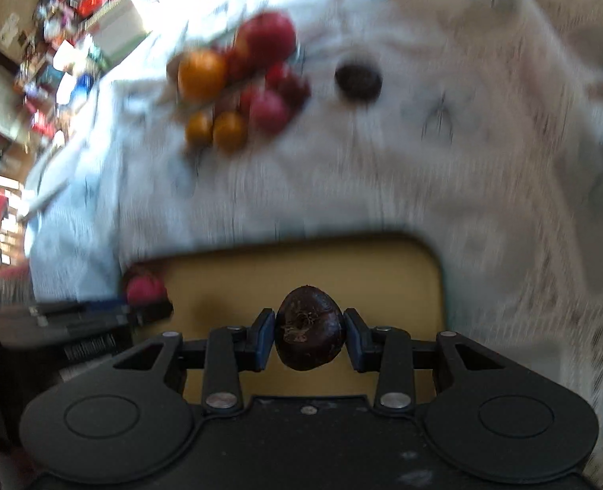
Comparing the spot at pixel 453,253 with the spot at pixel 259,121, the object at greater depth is the spot at pixel 259,121.
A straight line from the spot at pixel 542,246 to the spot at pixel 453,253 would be 70 mm long.
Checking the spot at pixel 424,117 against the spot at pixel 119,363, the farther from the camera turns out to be the spot at pixel 424,117.
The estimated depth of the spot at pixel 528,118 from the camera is 175 mm.
